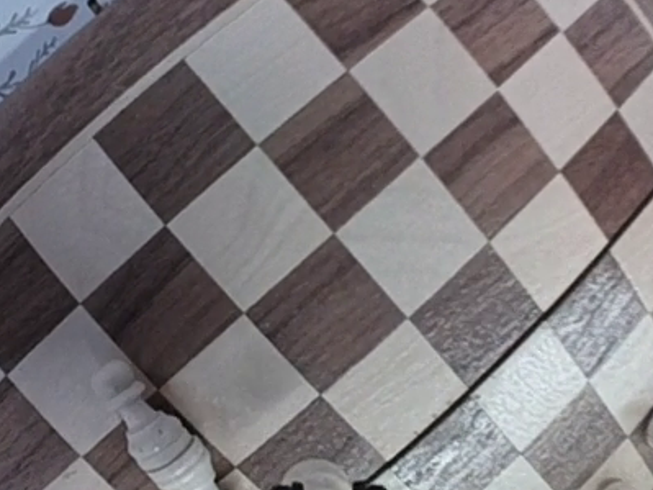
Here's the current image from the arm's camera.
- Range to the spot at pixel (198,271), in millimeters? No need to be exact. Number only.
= 137
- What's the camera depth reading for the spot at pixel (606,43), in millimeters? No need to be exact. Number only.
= 151
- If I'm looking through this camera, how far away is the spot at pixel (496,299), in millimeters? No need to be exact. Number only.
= 149
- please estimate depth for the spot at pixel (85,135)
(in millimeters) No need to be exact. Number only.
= 131
